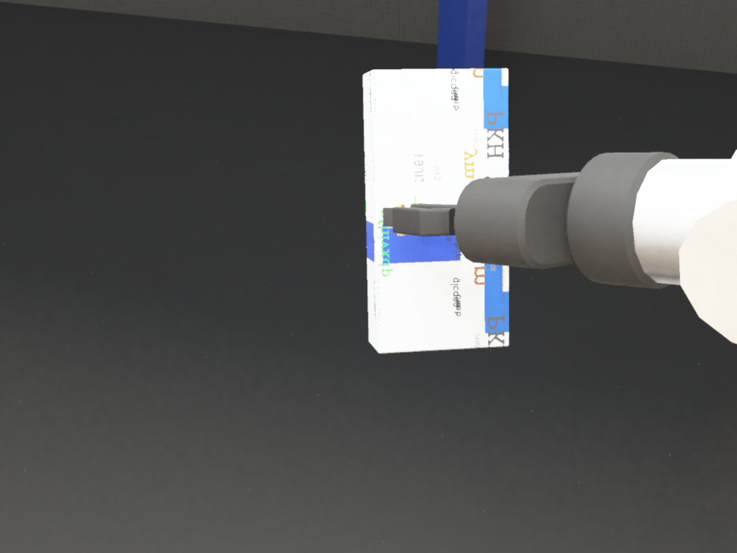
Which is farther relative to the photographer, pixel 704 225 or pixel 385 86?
pixel 385 86

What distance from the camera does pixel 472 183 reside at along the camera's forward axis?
1.801 feet

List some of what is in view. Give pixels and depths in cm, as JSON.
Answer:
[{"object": "box", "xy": [432, 164], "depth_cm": 63.2}]

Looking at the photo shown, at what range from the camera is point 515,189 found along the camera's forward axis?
522 mm

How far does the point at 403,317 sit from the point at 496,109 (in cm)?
14.7

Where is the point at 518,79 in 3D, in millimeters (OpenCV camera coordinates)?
(451, -592, 2966)

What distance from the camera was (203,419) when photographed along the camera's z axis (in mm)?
1889

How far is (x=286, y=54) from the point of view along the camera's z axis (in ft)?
10.278

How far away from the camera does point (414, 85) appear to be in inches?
24.56

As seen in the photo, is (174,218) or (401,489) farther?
(174,218)

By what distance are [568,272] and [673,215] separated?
5.768 ft

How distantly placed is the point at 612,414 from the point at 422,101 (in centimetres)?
137.7

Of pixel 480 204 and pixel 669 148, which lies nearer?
pixel 480 204

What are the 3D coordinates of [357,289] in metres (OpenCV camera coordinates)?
(-0.025, 0.028, 2.193)

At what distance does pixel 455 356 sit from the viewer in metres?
2.015

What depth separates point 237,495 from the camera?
1.742m

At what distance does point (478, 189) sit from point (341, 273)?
1.700 metres

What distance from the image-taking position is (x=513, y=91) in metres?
2.906
